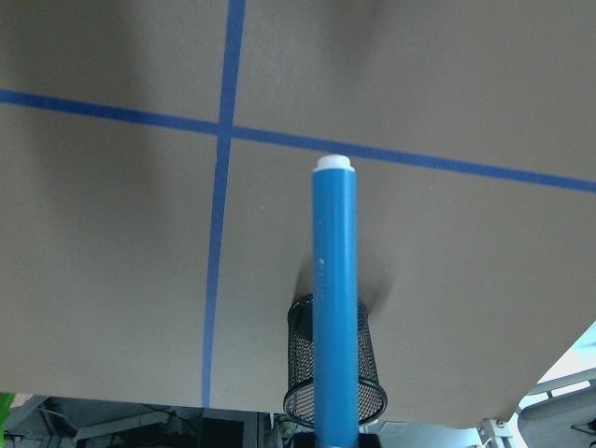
Relative to the camera, the point at <24, 127> sits at a depth of 31.0 cm.
The distance of the blue pen at <334, 310> from the point at <177, 229> is about 27.0 cm.
The estimated depth of the blue pen at <334, 310> from the camera is 13.0 cm.
For the point at <120, 107> versus the point at <326, 403>, the deeper object is the point at <120, 107>.
The estimated depth of the point at <432, 336> from the camera is 47.5 cm.
The distance from the camera to the point at <177, 229> is 37.4 cm.
The point at <508, 161> is at a depth of 33.4 cm.
The distance from the camera to the point at <317, 25> is 26.9 cm.
